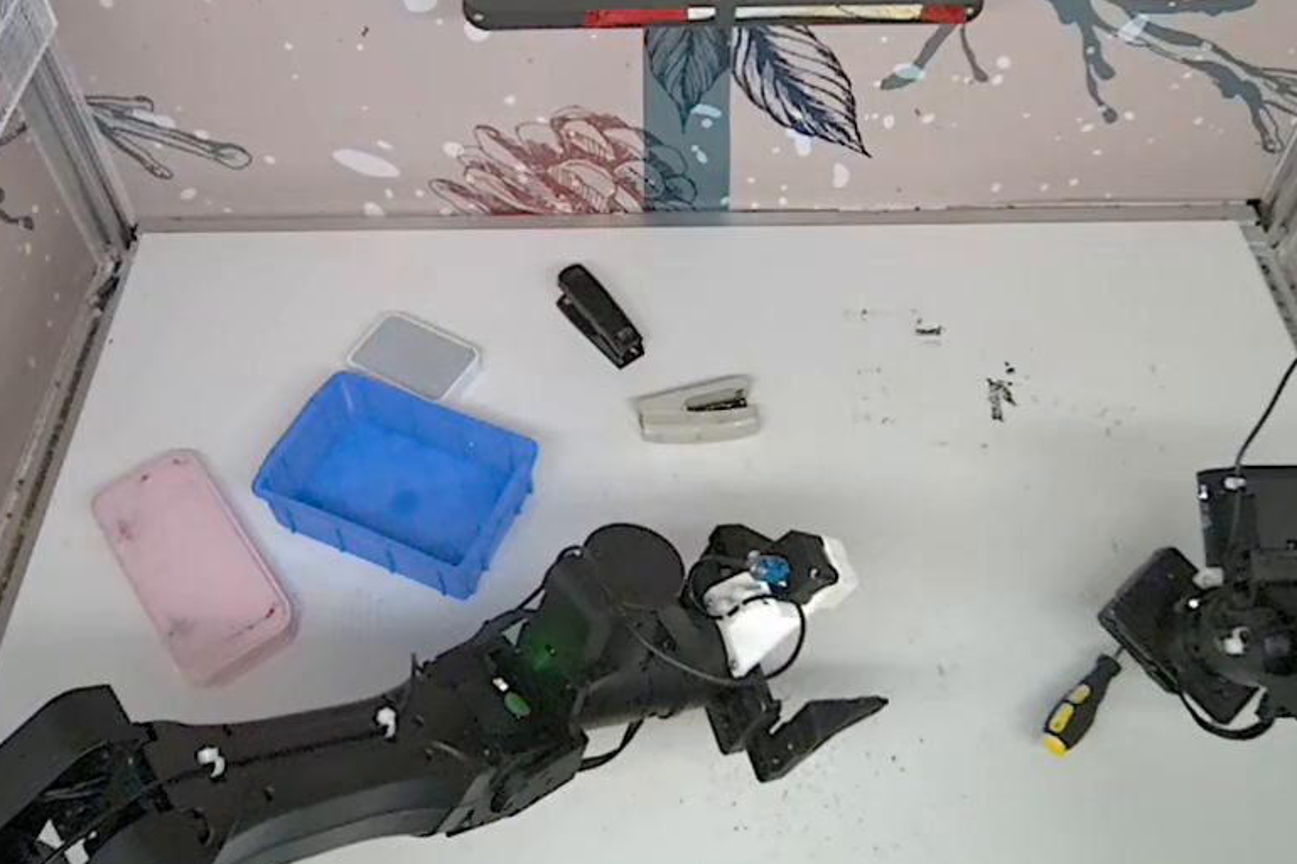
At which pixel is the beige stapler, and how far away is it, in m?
(704, 409), 1.057 m
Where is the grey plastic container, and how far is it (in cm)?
(412, 351), 111.2 cm
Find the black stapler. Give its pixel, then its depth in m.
(582, 296), 1.125 m
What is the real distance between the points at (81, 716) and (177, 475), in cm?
57.6
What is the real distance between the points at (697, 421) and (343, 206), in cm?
45.3
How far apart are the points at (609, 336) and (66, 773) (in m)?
0.693
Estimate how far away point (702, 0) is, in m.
0.915
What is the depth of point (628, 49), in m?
1.143
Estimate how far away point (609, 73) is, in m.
1.148
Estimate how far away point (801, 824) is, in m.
0.856
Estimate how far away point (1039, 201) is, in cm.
127.4
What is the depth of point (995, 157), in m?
1.223
